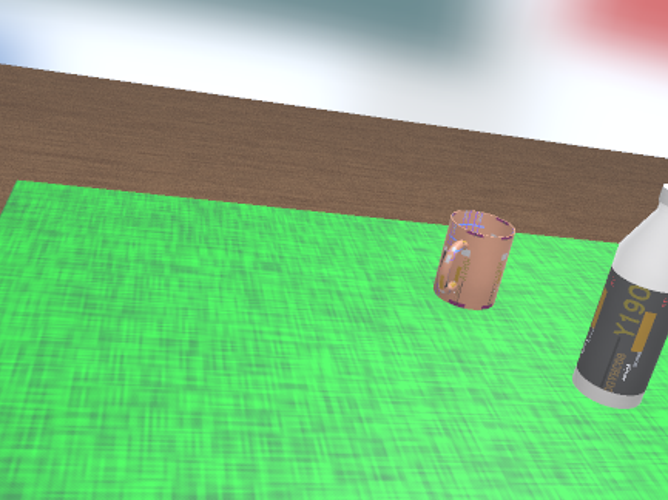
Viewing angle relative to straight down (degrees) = 67
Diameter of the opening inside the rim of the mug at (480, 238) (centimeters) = 6.8
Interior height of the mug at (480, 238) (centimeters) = 7.9
